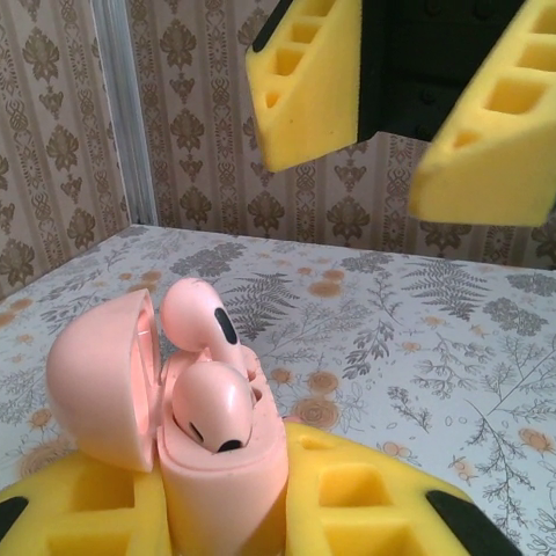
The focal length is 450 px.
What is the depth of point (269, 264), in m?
0.642
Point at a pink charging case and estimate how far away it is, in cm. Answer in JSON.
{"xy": [110, 388], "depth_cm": 6.2}
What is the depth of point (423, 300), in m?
0.521
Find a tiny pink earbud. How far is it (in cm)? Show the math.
Location: (212, 396)
Endpoints: (213, 361), (213, 452)
Span in pixels = 452 - 361 = 91 px
Actual span ≈ 1.4 cm
Distance from the camera = focal length × actual span / span in pixels = 450 × 1.4 / 91 = 6.9 cm
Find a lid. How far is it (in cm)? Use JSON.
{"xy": [104, 358], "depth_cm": 6.5}
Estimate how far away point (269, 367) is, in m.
0.439
